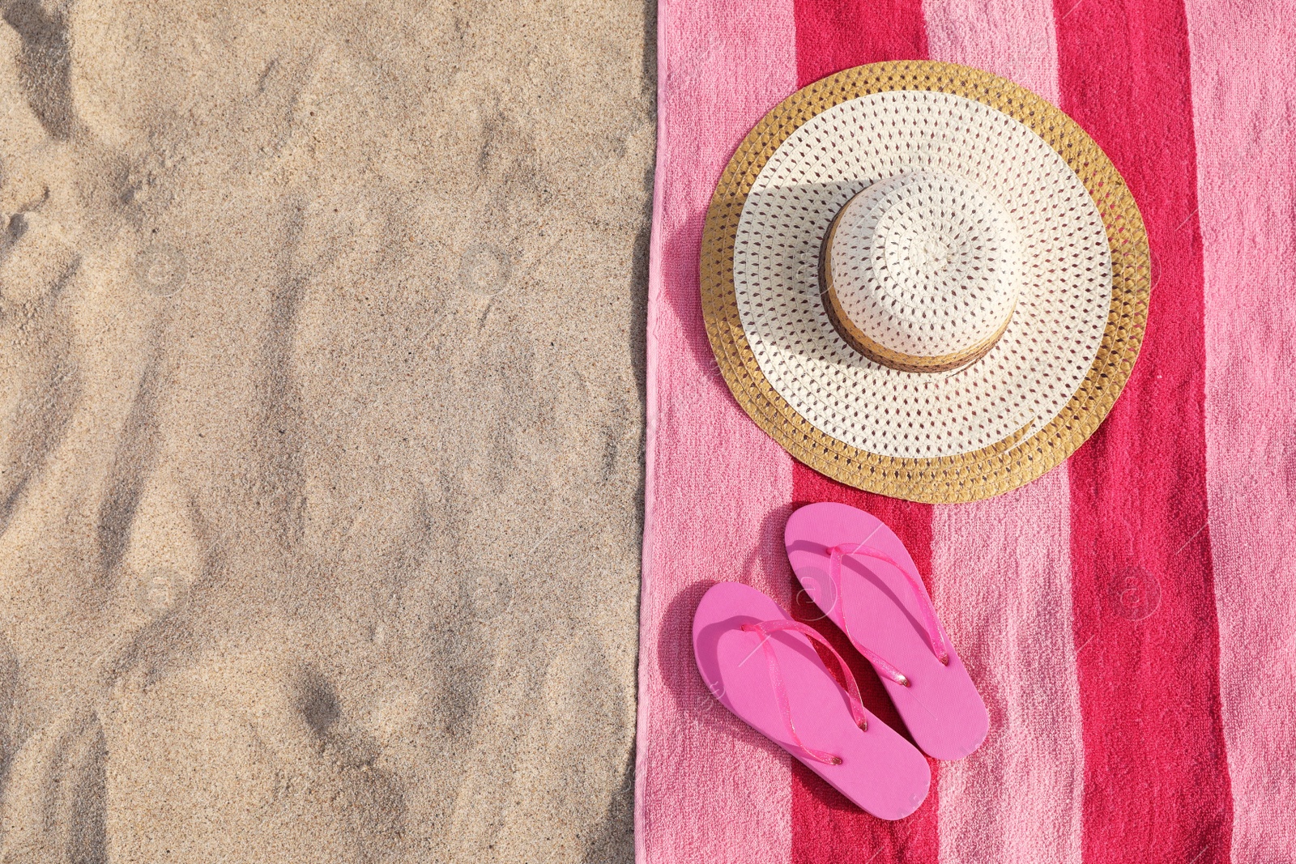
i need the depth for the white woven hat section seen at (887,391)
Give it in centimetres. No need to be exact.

92 cm.

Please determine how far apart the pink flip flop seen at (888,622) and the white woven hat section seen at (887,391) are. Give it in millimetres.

203 mm.

